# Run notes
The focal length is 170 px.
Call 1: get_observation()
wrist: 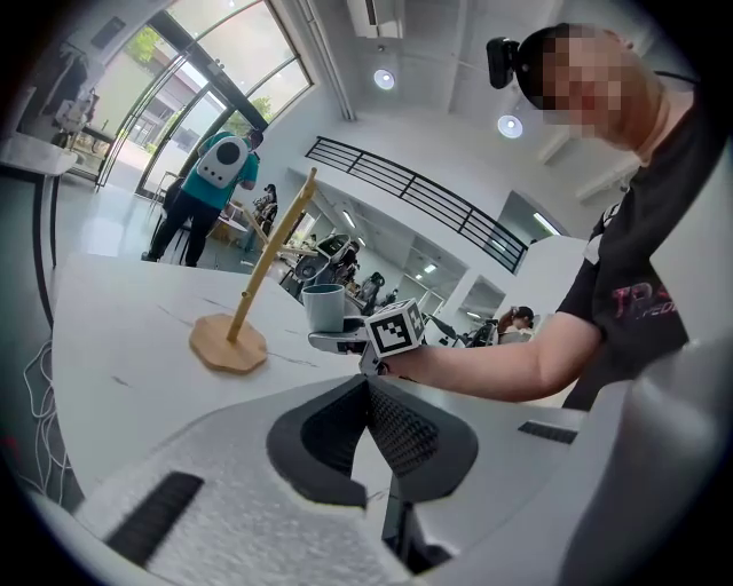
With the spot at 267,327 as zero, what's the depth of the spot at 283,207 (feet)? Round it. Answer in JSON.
{"result_ft": 14}

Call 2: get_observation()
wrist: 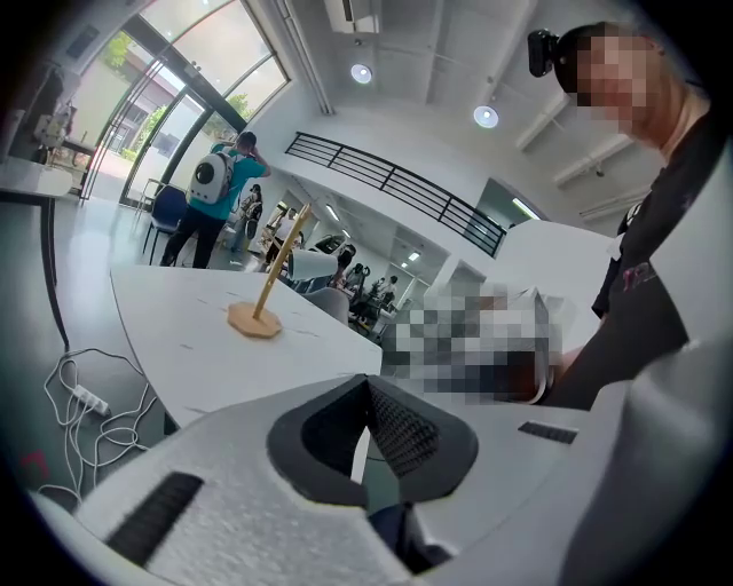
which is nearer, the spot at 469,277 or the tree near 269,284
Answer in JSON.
{"result": "tree near 269,284"}

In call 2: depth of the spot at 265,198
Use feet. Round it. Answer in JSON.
{"result_ft": 14}

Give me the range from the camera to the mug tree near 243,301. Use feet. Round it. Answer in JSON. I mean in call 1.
{"result_ft": 1}

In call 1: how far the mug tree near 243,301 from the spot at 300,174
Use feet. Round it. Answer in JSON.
{"result_ft": 17}

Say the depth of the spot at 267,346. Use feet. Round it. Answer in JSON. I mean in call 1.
{"result_ft": 1}

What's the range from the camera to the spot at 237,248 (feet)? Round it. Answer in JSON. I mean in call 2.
{"result_ft": 12}

